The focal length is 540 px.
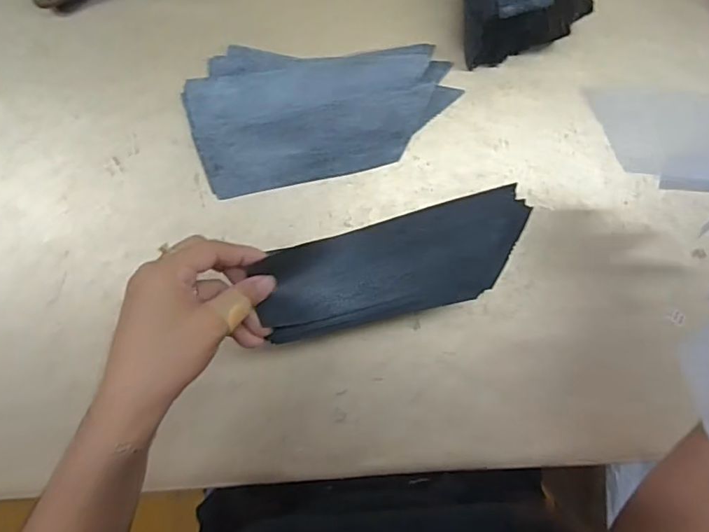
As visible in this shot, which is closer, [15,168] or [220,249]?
[220,249]

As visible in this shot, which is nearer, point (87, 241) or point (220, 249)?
point (220, 249)

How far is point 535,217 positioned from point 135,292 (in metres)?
0.317

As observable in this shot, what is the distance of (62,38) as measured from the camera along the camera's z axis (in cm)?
46.2

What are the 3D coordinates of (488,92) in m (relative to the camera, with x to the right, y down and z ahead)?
(0.116, -0.151, 0.464)

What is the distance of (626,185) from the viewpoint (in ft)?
1.507

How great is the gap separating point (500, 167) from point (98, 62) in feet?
1.138

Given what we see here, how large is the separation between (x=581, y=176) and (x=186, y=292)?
33.7cm

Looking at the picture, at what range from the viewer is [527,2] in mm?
377

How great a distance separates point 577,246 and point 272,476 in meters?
0.321

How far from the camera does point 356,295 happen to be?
38.6 centimetres

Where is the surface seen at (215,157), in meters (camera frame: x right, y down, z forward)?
(-0.112, -0.088, 0.447)

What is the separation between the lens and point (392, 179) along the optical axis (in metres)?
0.461

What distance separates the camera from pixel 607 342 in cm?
45.6

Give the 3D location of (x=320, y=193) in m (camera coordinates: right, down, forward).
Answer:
(-0.028, -0.061, 0.462)

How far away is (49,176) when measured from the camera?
1.498ft

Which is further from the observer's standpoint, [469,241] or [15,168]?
[15,168]

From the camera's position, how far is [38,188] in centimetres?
45.7

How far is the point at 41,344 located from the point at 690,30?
61.2 cm

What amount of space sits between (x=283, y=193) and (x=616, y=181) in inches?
11.30

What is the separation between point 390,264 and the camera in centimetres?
38.8
